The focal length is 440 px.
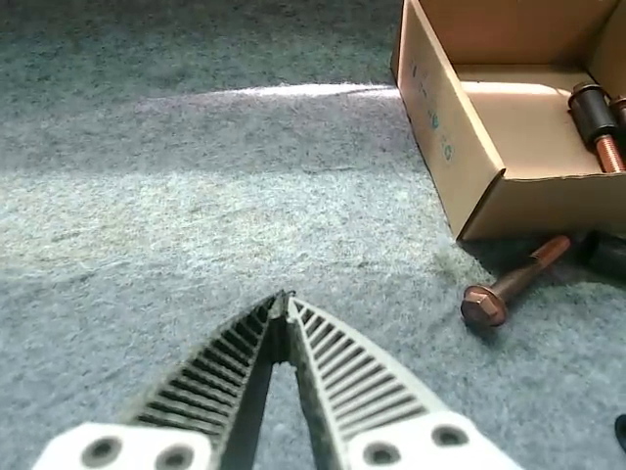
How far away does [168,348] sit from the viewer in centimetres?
18.2

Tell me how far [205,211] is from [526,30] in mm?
249

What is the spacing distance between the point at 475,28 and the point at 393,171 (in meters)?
0.127

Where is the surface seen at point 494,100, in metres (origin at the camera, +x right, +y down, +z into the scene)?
(0.119, -0.088, 0.292)

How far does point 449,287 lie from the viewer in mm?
208

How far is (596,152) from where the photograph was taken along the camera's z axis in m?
0.267

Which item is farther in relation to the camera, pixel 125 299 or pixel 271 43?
pixel 271 43

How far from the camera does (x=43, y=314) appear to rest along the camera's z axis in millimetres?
187

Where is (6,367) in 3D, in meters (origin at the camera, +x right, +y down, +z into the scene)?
(-0.121, 0.052, 0.173)

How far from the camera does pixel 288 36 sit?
0.322 meters

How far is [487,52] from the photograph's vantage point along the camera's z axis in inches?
12.15

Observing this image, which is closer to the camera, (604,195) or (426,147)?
(604,195)

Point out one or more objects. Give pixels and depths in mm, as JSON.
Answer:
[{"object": "dark sleeve", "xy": [606, 253], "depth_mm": 212}]

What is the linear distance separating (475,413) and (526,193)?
95 mm

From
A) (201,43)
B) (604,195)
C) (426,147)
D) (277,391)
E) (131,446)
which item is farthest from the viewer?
(201,43)

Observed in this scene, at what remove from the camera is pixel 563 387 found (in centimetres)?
18.5

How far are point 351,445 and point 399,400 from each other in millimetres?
17

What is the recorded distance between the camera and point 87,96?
26.9cm
